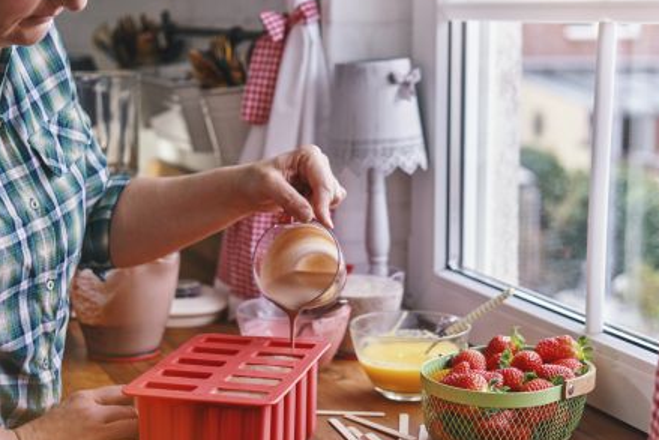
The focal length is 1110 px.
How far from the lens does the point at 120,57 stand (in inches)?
119

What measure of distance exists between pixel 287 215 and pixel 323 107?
1.71 ft

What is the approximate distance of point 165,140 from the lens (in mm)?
2839

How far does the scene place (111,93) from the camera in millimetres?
2346

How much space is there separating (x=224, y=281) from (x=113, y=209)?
583mm

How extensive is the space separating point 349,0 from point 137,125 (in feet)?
2.27

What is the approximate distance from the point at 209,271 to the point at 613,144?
1.11m

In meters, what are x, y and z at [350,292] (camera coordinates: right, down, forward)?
(0.03, 0.12, 1.78)

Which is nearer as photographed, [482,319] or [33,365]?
[33,365]

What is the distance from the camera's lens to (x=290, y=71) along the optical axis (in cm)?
191

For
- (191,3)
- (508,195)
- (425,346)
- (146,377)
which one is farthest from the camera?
(191,3)

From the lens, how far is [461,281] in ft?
6.01

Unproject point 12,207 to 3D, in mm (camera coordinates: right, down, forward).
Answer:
(-358, -14, 1246)

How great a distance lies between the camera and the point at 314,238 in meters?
1.41

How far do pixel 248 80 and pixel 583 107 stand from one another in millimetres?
16275

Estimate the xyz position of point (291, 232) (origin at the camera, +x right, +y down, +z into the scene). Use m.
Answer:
(-0.05, 0.02, 1.42)

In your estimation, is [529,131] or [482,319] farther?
[529,131]

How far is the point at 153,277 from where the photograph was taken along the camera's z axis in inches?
69.4

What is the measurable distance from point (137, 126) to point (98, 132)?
11 centimetres

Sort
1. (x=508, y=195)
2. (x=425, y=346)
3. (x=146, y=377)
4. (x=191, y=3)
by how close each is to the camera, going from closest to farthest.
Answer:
(x=146, y=377) < (x=425, y=346) < (x=508, y=195) < (x=191, y=3)

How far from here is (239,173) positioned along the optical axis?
1440mm

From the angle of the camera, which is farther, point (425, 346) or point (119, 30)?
point (119, 30)

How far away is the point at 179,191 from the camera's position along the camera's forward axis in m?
1.50
